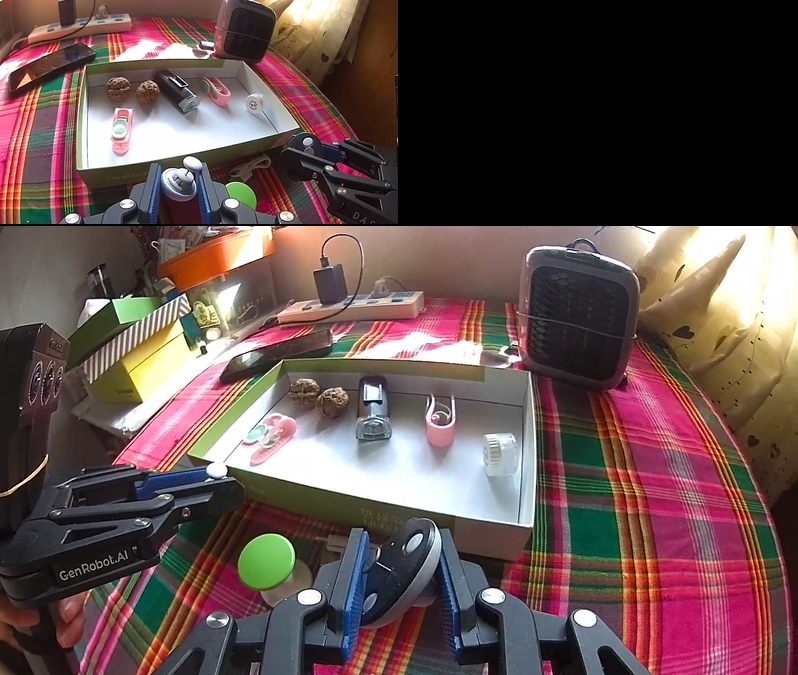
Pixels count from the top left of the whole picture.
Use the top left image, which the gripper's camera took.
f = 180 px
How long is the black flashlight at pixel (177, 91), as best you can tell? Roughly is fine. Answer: The longest side of the black flashlight at pixel (177, 91) is approximately 7 centimeters.
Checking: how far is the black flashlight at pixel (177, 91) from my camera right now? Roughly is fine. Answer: As far as I can tell, the black flashlight at pixel (177, 91) is 21 centimeters from the camera.
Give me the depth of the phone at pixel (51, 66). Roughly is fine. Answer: In this image, the depth of the phone at pixel (51, 66) is roughly 23 centimeters.
